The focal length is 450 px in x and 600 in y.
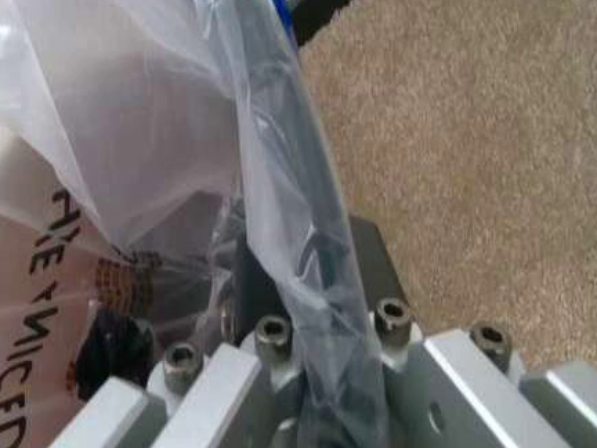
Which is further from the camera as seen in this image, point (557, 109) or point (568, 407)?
point (557, 109)

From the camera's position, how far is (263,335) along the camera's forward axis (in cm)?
9.4

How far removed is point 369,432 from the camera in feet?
0.301

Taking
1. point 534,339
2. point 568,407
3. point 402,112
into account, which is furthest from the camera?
point 402,112

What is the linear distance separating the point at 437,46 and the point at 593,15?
0.372 ft

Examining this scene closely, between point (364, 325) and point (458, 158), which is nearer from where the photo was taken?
point (364, 325)

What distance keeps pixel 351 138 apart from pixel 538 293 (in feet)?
0.605

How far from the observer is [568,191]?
35.5 centimetres

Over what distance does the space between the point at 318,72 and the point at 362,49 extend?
0.157 ft

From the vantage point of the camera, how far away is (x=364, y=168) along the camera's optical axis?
0.433m

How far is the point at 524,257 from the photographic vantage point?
0.362 meters

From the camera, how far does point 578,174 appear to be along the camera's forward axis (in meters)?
0.354

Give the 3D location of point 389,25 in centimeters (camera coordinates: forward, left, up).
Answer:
(44.2, -8.6, 14.4)

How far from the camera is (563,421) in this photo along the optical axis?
79mm

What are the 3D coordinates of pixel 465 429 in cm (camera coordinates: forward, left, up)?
(7.8, -2.7, -2.5)

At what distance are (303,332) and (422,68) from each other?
1.207 ft

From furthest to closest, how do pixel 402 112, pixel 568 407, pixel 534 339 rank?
pixel 402 112, pixel 534 339, pixel 568 407

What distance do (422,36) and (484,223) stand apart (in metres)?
0.142

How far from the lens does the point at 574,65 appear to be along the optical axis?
1.195 ft

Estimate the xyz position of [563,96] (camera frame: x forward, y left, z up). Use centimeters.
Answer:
(36.5, -20.2, 7.4)

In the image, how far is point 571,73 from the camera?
0.365 meters
